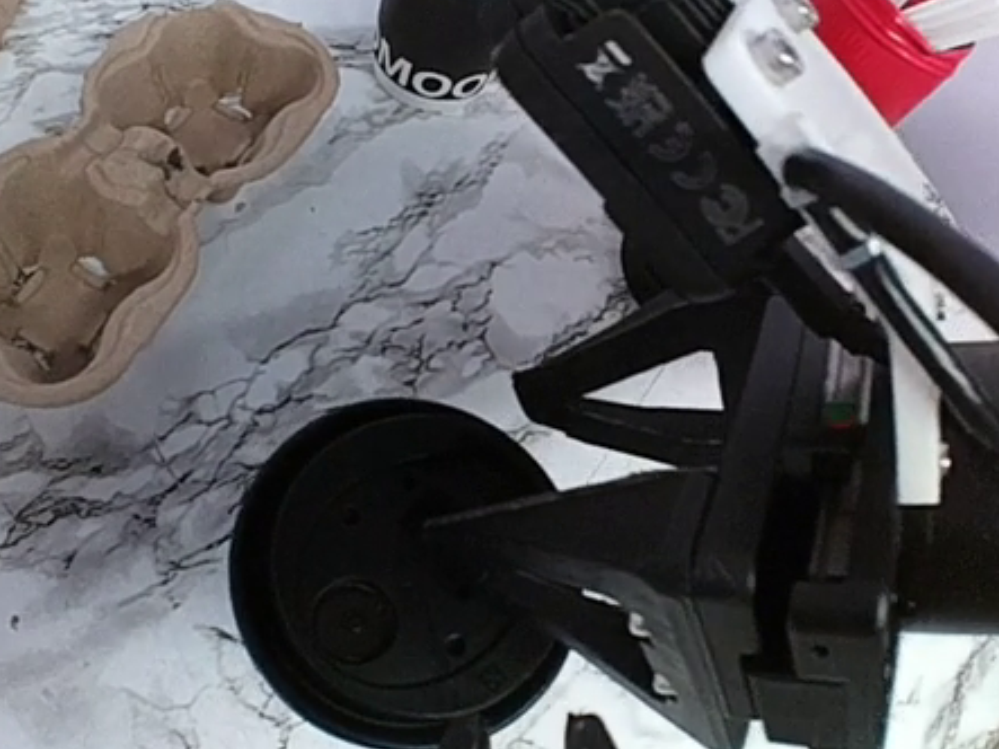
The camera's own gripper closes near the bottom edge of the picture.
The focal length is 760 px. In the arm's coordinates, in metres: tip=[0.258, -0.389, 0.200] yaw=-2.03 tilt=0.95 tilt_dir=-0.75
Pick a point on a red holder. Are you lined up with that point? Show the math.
Red holder: pixel (864, 30)
Where the gripper would land if lowered vertically: (409, 728)
Gap right in the picture ≈ 0.216 m
Gap up in the picture ≈ 0.308 m
Picture right, in the arm's axes = (cos(yaw), sin(yaw)) = (cos(-2.03), sin(-2.03)) = (-0.443, -0.896)
Picture up, in the arm's axes = (-sin(yaw), cos(yaw)) = (0.896, -0.443)
Move = gap right × picture right + gap up × picture up = 0.216 × (-0.443, -0.896) + 0.308 × (0.896, -0.443) = (0.180, -0.330) m
Goal = tip + move = (0.258, -0.389) + (0.180, -0.330) = (0.438, -0.719) m
Distance to move = √(0.180² + (-0.330)²) = 0.376 m
Lined up (within 0.02 m)? 0.376 ≥ 0.02, so no
